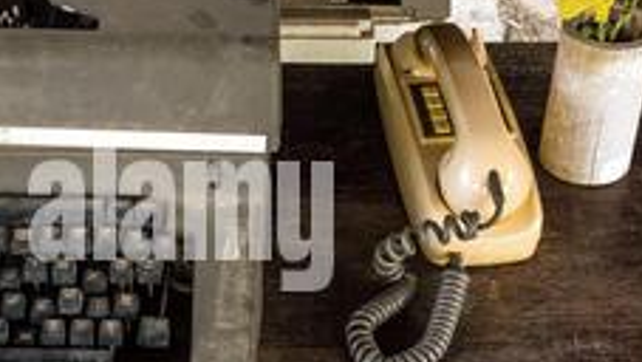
**Question:** Quick one: depth of the white ceramic vase near (x=598, y=103)?
**Answer:** approx. 1.60 metres

**Question:** Has the coiled telephone cord near (x=405, y=292) got more than 3 metres of space between it and the camera? (yes/no)
**Answer:** no

**Question:** camera to the vintage typewriter near (x=1, y=94) distance pls
**Answer:** approx. 1.45 metres

**Question:** So how far away from us is point (x=490, y=337) in this picture?
**Answer:** approx. 1.51 metres

**Question:** Give the depth of point (x=97, y=57) relative to the camera.
**Answer:** approx. 1.45 metres

**Question:** distance from camera to point (x=476, y=238)?
**Answer:** approx. 1.55 metres

**Question:** dist the coiled telephone cord near (x=405, y=292) to the vintage typewriter near (x=1, y=94)?
**Answer:** approx. 0.30 metres

**Question:** Tell me how far into the scene point (x=72, y=165) sits, measured from the camera.
**Answer:** approx. 1.47 metres

